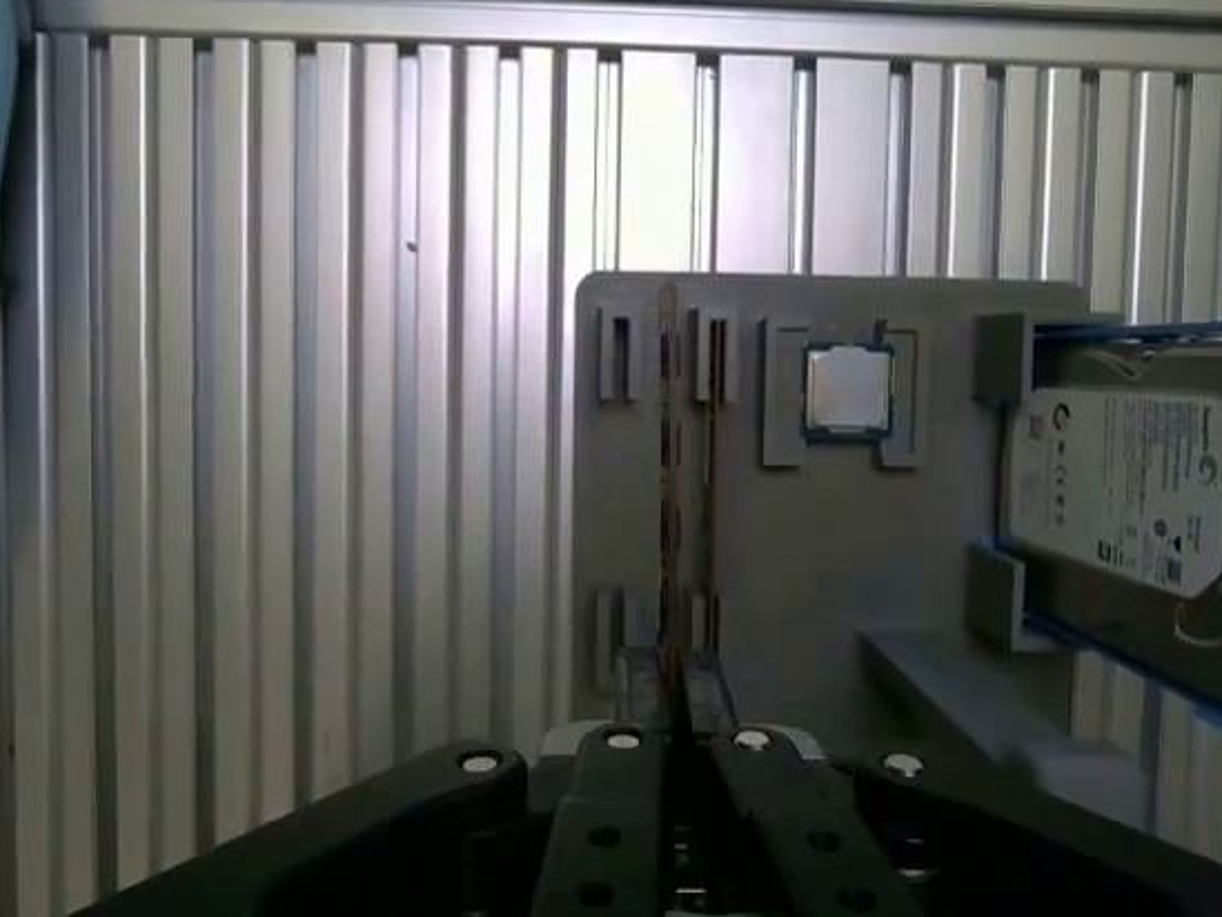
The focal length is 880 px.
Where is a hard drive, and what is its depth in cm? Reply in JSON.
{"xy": [1160, 459], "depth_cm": 25.9}
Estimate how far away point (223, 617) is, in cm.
34.8
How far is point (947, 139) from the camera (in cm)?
35.3
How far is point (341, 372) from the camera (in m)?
0.35
